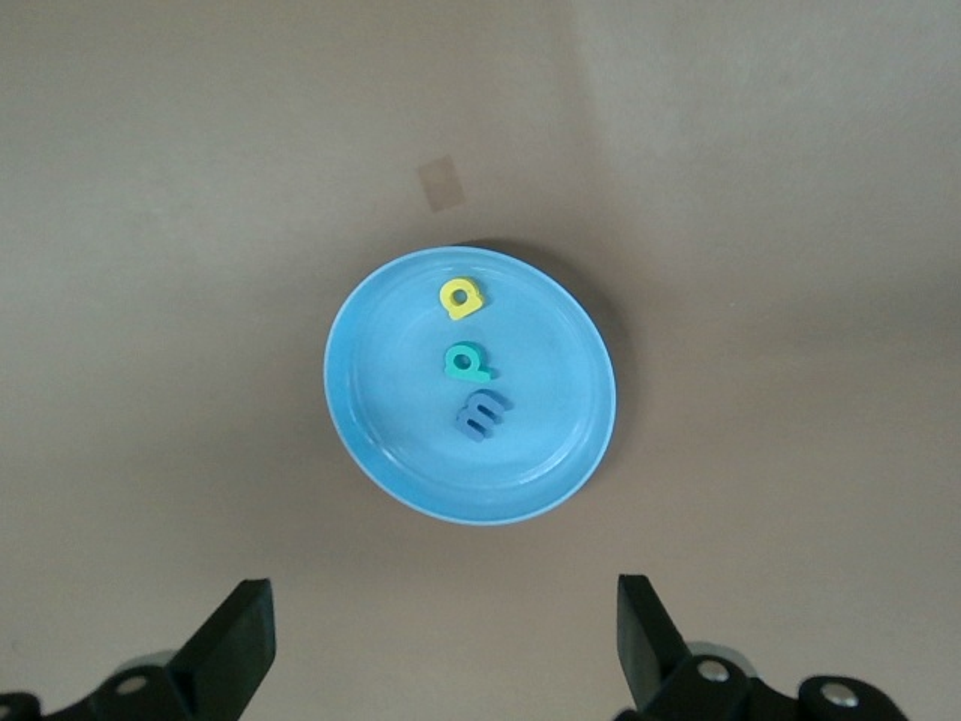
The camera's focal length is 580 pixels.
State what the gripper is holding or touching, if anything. The gripper isn't holding or touching anything.
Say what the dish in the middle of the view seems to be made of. It seems to be made of plastic.
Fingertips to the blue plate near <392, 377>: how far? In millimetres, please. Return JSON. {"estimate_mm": 254}
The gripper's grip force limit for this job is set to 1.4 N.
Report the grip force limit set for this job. The grip force limit is 1.4 N.
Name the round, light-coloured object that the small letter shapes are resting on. A blue plate
